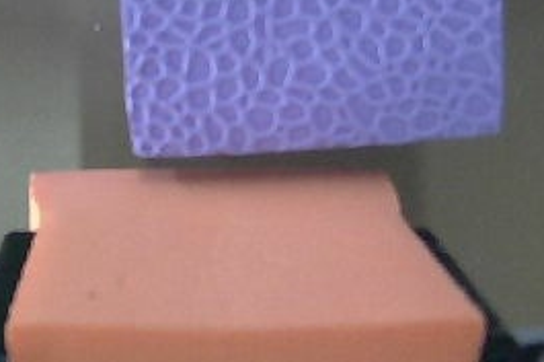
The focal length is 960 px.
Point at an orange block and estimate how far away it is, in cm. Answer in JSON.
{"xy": [243, 350], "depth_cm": 11.3}
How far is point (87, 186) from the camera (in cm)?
15.9
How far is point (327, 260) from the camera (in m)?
0.131
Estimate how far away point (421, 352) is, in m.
0.114
